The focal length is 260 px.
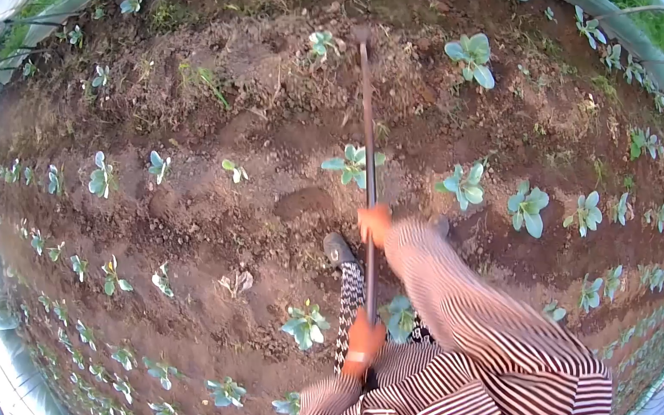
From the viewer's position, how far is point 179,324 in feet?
4.148

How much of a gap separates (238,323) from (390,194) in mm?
1017

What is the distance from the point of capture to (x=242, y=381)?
1.198m

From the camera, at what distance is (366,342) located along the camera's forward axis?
44.2 centimetres

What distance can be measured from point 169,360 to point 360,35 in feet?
6.991

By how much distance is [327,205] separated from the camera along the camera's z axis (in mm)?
1128

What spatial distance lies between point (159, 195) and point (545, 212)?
2024 mm

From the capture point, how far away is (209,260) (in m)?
1.205

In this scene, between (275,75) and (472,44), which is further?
(275,75)

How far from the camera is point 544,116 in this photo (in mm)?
946

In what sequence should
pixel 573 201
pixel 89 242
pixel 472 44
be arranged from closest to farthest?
1. pixel 472 44
2. pixel 573 201
3. pixel 89 242

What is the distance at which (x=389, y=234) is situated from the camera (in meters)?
0.515

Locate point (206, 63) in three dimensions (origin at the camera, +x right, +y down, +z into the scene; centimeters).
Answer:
(-59.3, -68.0, 100.3)

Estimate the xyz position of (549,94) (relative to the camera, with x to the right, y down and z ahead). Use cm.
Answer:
(112.3, -56.5, 90.5)

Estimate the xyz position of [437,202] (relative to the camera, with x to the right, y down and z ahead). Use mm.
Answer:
(447, -20, 1056)

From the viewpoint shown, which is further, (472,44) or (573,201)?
(573,201)

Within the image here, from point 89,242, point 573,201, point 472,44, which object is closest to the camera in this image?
point 472,44

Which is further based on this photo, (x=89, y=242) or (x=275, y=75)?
(x=89, y=242)

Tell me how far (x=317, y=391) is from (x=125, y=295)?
155.8cm

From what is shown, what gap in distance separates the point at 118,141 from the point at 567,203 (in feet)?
8.368

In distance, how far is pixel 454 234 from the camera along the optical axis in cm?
110.8

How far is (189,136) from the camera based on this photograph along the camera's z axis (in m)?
1.131

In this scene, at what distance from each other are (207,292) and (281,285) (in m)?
0.419
